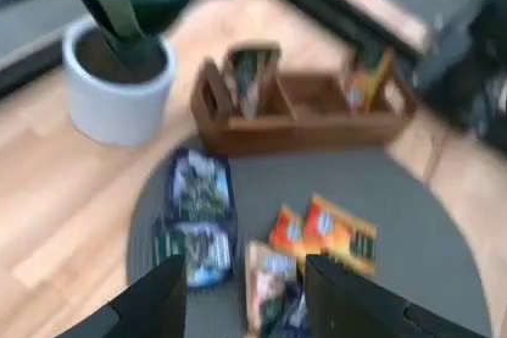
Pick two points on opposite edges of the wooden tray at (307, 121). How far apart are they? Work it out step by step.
True size ~ 25.3 cm
Edge pixels: (191, 106), (413, 116)
Size in pixels = sqrt((413 - 191)**2 + (116 - 106)**2) = 222 px
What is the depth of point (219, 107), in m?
0.365
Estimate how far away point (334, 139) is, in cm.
44.1
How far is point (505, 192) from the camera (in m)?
0.506
